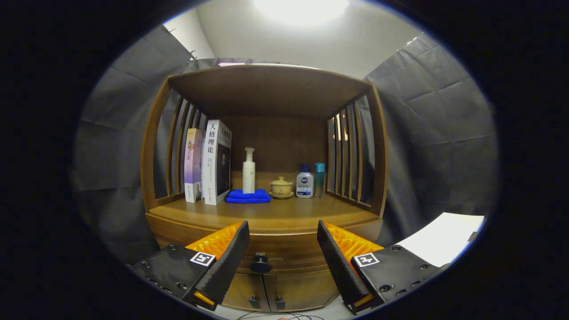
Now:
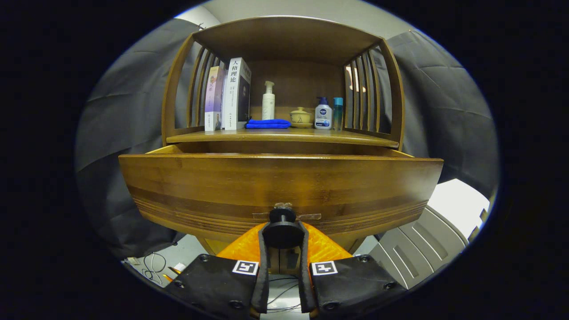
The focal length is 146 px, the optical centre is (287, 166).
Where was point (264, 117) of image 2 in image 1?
[244, 188]
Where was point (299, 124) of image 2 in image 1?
[280, 196]
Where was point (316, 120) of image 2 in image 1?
[298, 189]
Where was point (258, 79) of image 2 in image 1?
[239, 140]
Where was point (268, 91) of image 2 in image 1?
[248, 159]
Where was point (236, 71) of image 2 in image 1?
[214, 138]
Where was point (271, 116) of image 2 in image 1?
[251, 187]
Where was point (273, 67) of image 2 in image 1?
[254, 126]
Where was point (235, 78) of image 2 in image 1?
[213, 147]
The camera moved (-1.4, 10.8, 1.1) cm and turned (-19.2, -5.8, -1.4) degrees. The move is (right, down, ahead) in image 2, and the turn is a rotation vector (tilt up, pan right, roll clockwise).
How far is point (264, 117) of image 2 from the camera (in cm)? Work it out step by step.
Same point in image 1: (244, 188)
Lens distortion: too large to triangulate
Depth ≈ 47.0 cm
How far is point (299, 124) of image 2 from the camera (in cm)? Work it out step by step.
Same point in image 1: (280, 196)
Lens distortion: too large to triangulate
Depth ≈ 47.1 cm
